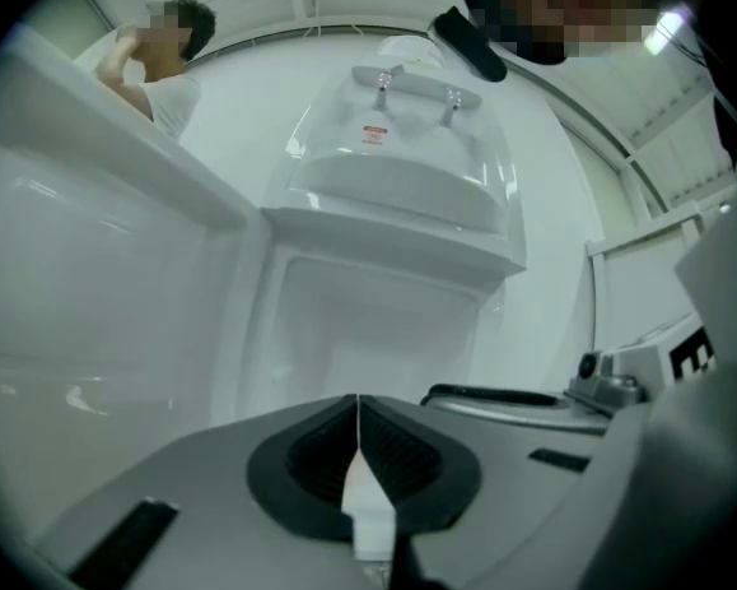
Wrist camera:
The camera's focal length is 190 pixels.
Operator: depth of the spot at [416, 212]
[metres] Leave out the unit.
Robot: 0.188
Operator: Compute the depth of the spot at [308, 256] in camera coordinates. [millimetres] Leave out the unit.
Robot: 227
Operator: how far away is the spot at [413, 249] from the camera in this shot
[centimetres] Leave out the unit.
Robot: 22.0
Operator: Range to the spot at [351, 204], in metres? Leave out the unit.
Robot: 0.185
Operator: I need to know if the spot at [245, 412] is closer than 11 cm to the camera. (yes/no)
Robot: No
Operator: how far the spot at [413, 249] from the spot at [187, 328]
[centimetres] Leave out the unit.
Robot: 25.2
